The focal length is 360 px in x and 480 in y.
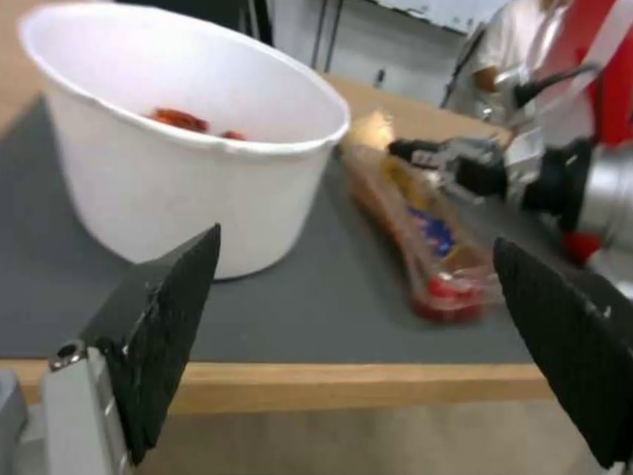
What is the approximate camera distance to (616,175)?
0.941ft

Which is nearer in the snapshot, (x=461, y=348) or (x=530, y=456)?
(x=461, y=348)

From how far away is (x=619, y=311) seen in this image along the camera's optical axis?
8.1 centimetres

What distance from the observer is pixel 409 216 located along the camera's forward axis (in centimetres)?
33.5

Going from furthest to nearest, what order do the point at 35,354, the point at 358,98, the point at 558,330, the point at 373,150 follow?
1. the point at 358,98
2. the point at 373,150
3. the point at 35,354
4. the point at 558,330

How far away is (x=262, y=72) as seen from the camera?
1.220 feet

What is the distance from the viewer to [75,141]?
8.67 inches

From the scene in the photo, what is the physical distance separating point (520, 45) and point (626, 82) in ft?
5.674

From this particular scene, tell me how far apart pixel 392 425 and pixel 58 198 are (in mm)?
1152

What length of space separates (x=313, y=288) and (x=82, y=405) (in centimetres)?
23.4

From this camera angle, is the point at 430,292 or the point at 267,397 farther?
the point at 430,292

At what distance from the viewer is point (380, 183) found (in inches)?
14.74

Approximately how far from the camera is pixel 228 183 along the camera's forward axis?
22.5 centimetres

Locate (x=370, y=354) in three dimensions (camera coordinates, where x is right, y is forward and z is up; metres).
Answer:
(0.041, 0.263, -0.065)

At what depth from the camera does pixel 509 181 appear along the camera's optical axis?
323mm

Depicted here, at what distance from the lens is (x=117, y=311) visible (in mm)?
84

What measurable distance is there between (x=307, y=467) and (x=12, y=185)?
0.943 metres

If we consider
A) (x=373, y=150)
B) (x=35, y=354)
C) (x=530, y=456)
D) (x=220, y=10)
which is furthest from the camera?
(x=530, y=456)

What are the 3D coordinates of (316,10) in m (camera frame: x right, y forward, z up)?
(0.004, 2.781, 1.324)

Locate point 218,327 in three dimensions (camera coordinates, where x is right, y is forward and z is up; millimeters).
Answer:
(-66, 241, -45)

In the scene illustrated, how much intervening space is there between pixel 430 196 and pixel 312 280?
0.482 ft

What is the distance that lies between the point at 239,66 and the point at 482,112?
193.8 cm

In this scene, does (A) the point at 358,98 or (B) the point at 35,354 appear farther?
(A) the point at 358,98
